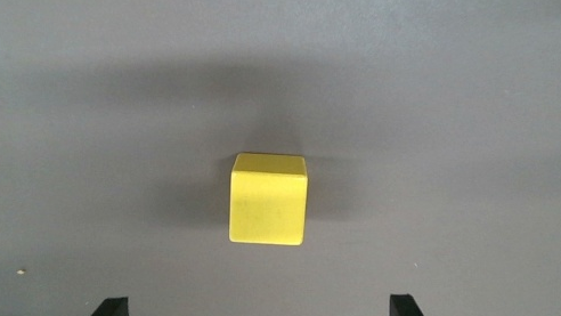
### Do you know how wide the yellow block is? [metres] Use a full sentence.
The physical width of the yellow block comes out to 0.050 metres.

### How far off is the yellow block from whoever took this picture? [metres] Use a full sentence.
As far as I can tell, the yellow block is 0.293 metres from the camera.

